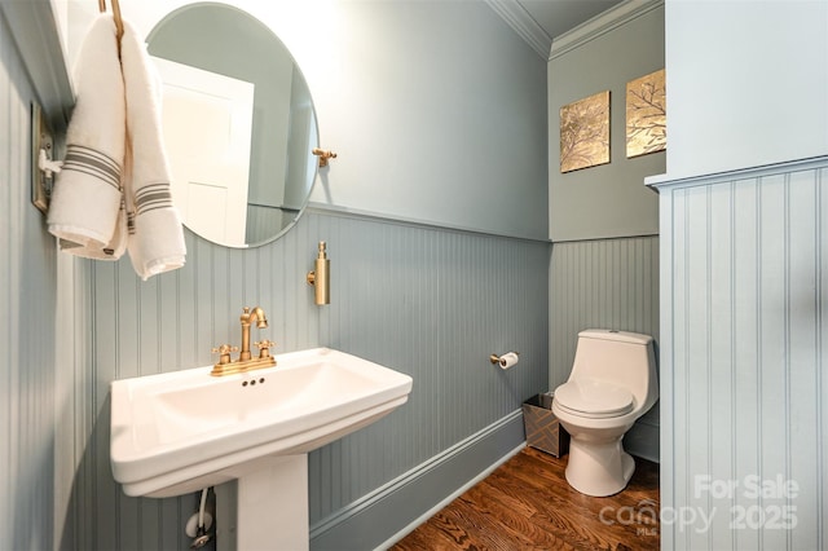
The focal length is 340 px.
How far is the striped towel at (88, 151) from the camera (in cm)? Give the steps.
Opposite edges: (99, 15), (99, 259)
True span ≈ 38.2 cm
Apparent span = 259 − 15 = 244 px
Distance from the camera = focal length × true span / apparent span = 340 × 38.2 / 244 = 53.2 cm
